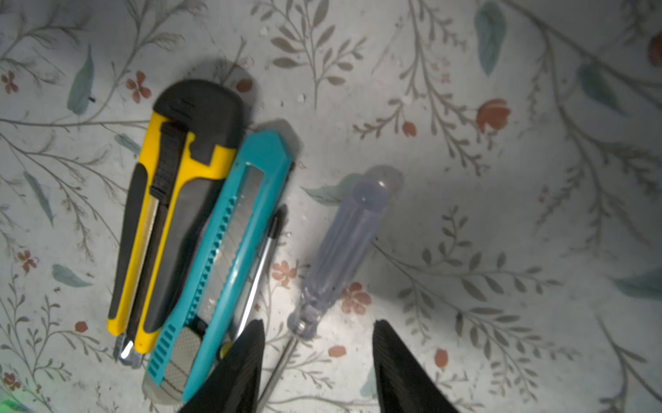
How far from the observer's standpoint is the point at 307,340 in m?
0.12

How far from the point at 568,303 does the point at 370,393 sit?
0.315 feet

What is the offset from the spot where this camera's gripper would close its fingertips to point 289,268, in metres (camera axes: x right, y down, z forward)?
(-0.014, -0.019, 0.023)

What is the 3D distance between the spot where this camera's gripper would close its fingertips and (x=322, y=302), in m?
0.02

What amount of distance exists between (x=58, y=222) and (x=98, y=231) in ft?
0.10

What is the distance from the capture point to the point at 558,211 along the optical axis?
9.0 cm

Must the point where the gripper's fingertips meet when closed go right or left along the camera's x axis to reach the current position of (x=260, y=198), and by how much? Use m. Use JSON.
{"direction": "left", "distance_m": 0.024}

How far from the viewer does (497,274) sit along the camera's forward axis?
9.8 cm

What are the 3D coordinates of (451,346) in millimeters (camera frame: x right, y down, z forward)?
(62, 63, 107)

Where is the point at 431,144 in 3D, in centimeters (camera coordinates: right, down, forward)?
(4.6, -2.2, 9.5)

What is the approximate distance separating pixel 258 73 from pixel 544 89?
0.370 feet

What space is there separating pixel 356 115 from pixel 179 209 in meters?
0.09

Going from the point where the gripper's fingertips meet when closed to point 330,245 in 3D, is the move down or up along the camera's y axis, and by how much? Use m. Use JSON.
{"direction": "up", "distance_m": 0.032}

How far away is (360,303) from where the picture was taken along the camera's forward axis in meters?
0.11

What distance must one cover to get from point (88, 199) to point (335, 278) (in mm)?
149

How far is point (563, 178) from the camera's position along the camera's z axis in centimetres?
8.8

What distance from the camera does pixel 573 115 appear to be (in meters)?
0.09

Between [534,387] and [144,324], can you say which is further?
[144,324]

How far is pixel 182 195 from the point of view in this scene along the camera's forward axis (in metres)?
0.10

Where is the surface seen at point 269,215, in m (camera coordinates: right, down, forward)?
(-0.022, 0.006, 0.105)

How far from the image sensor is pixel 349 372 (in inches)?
4.71

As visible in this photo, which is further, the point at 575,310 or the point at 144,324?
the point at 144,324

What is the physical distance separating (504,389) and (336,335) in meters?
0.08

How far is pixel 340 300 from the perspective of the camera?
114 millimetres

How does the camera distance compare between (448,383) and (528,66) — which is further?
(448,383)
